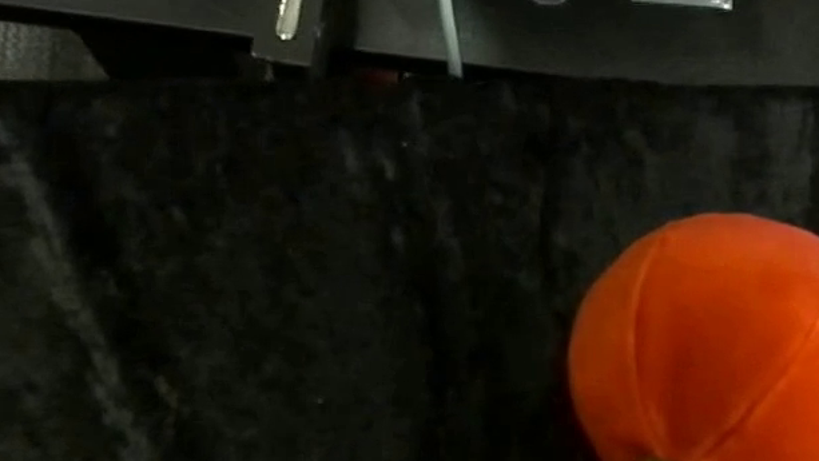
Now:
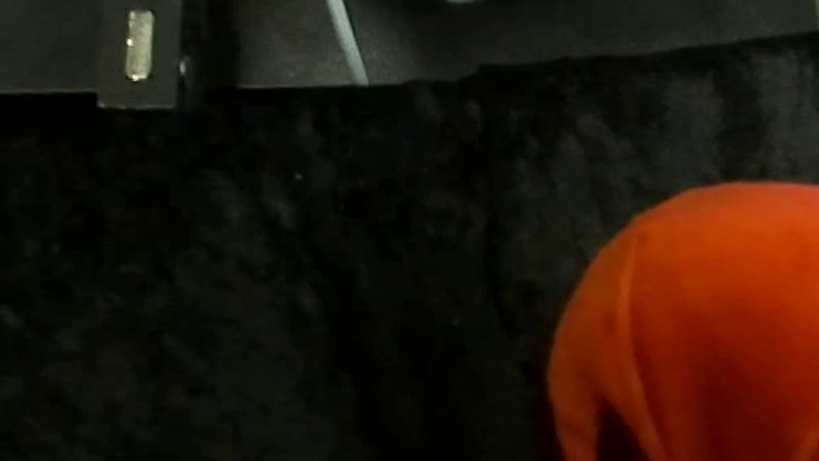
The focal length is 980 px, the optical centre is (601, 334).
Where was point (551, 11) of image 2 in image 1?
[619, 21]
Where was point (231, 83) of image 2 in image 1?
[350, 44]
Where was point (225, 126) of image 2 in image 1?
[354, 95]
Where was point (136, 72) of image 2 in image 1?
[284, 32]
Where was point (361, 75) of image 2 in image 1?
[456, 58]
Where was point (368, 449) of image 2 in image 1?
[425, 356]
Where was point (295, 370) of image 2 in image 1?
[380, 289]
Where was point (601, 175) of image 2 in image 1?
[633, 177]
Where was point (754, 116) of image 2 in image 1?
[760, 149]
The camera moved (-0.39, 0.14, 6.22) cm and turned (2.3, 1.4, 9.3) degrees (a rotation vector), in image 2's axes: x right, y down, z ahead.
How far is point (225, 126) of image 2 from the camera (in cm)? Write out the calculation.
Match in image 1: (354, 95)
Lens distortion: small
Corrected for the turn = (354, 95) rotated by (-2.3, -1.4, -9.3) degrees = (298, 179)
Parallax in x = 298 - 225 = 73 px
Pixels from centre = 298 - 601 = -303 px
Depth = (focal length * move right - pixels from centre * move ahead) / parallax = (980 * (-0.39) - (-303) * 6.22) / 73 = (-382.2 - (-1884.66)) / 73 = 1502.46 / 73 = 20.6 cm
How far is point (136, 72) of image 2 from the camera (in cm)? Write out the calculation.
Match in image 1: (284, 32)
Lens distortion: small
Corrected for the turn = (284, 32) rotated by (-2.3, -1.4, -9.3) degrees = (219, 129)
Parallax in x = 219 - 136 = 83 px
Pixels from centre = 219 - 601 = -382 px
Depth = (focal length * move right - pixels from centre * move ahead) / parallax = (980 * (-0.39) - (-382) * 6.22) / 83 = (-382.2 - (-2376.04)) / 83 = 1993.84 / 83 = 24.0 cm
